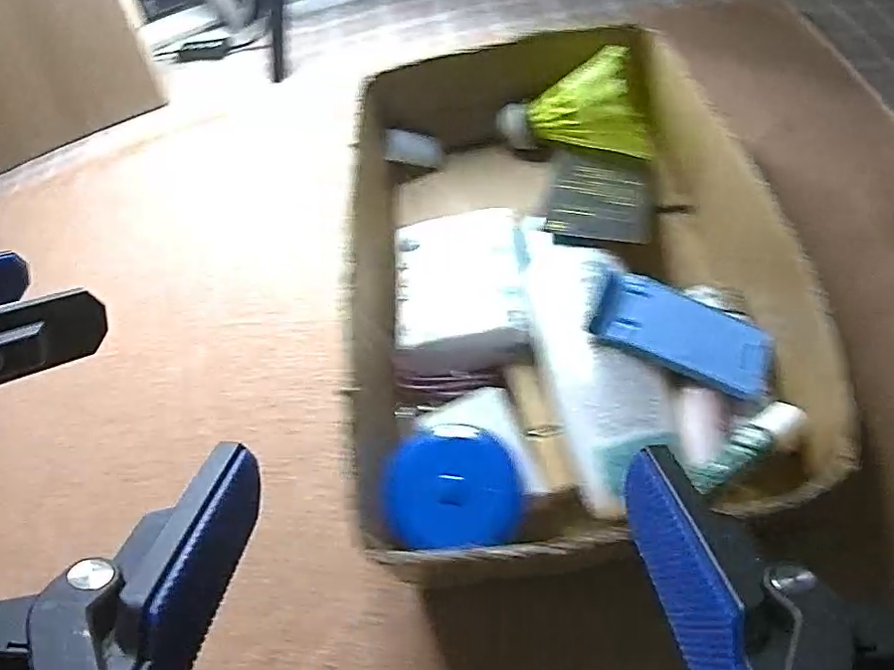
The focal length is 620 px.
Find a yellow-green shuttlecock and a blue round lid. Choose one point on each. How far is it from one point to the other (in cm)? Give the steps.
Yellow-green shuttlecock: pixel (588, 110), depth ≈ 31.3 cm
Blue round lid: pixel (449, 487), depth ≈ 20.7 cm
Offset in the image plane ≈ 18.1 cm
Depth offset = 31.3 - 20.7 = 10.6 cm
Distance = √(offset in the image plane² + depth offset²) = √(18.1² + 10.6²) = 21.0 cm
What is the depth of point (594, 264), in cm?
26.3
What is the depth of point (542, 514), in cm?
21.7
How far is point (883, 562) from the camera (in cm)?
18.7
